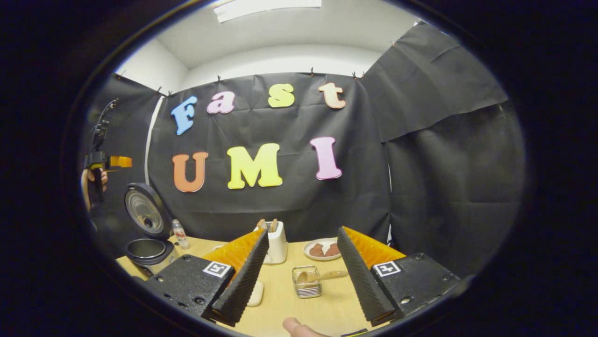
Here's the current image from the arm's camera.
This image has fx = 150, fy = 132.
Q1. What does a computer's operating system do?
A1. It manages the computer's hardware and lets other programs run.

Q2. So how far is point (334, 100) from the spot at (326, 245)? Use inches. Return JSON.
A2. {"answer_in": 43.1}

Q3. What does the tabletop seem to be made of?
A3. Pale wood

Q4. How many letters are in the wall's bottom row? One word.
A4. Three

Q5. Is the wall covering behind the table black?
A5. Yes, it's black.

